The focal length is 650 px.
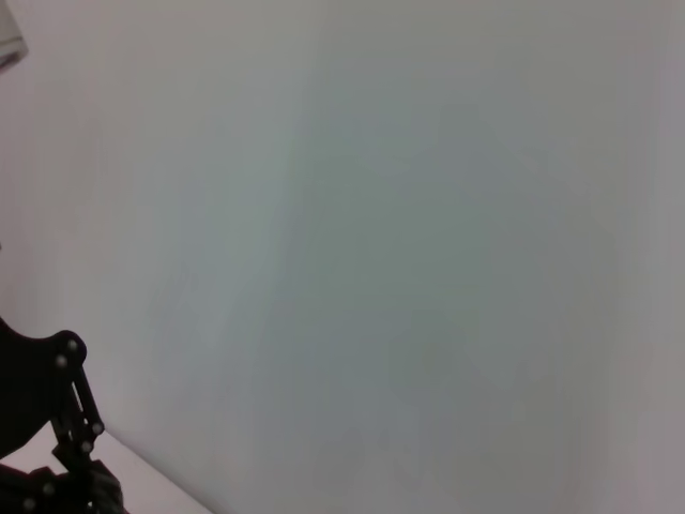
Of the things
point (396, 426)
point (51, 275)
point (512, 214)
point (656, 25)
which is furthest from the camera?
point (51, 275)

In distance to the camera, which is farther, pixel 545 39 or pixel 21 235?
pixel 21 235

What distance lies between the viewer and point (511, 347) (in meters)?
0.372

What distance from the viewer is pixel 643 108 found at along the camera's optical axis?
1.050 feet

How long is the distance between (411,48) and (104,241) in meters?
0.413

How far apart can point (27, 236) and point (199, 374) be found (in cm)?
36.3

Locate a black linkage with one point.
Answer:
(66, 412)

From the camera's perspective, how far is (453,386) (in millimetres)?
399

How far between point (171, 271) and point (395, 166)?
0.892ft

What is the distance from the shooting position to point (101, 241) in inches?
26.72

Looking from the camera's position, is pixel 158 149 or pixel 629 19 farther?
pixel 158 149

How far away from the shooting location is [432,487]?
0.412 meters

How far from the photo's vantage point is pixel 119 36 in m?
0.626

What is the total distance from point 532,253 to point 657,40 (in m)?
0.121

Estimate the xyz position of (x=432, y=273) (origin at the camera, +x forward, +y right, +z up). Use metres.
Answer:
(0.405, 0.052, -0.009)

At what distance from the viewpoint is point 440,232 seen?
40.0 centimetres

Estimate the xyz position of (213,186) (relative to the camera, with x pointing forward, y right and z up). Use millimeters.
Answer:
(548, -115, 61)

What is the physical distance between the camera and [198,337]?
0.576 metres
